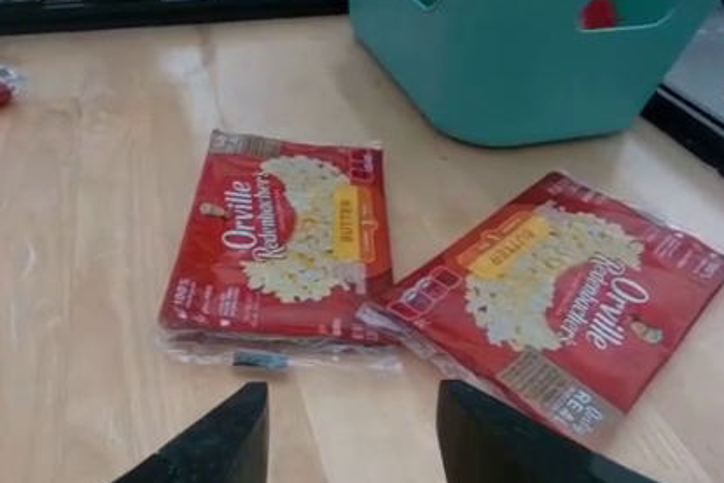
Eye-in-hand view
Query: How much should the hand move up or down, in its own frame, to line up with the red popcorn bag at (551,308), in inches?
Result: down by 1.4 inches
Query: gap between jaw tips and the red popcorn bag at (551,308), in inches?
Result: 7.0 inches
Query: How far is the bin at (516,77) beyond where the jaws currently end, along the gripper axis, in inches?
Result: 10.1 inches
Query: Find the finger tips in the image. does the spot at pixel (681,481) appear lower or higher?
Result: lower
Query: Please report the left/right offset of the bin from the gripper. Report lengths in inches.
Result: right by 4.6 inches
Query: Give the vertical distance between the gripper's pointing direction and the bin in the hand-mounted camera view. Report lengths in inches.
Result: up by 2.5 inches
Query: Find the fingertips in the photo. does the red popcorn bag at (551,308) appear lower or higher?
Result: higher
